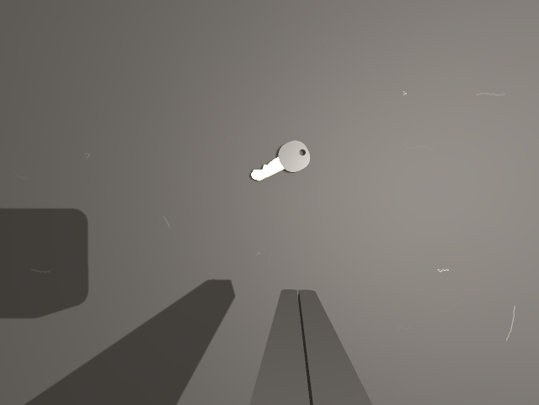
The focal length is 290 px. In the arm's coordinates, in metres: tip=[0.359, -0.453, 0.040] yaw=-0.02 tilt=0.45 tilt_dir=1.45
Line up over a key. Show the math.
Key: pixel (285, 161)
Spot straight below the gripper: (283, 268)
Error right in the image ≈ 0.000 m
Error up in the image ≈ 0.065 m
Image right, in the arm's axes = (cos(yaw), sin(yaw)) = (cos(-0.02), sin(-0.02)) = (1.000, -0.020)
Image up, in the arm's axes = (-sin(yaw), cos(yaw)) = (0.020, 1.000)
Move = error right × image right + error up × image up = 0.000 × (1.000, -0.020) + 0.065 × (0.020, 1.000) = (0.001, 0.065) m
Goal = tip + move = (0.359, -0.453) + (0.001, 0.065) = (0.360, -0.388) m
Distance to move = √(0.001² + 0.065²) = 0.065 m
Lined up before the move (within 0.02 m)? 0.065 ≥ 0.02, so no
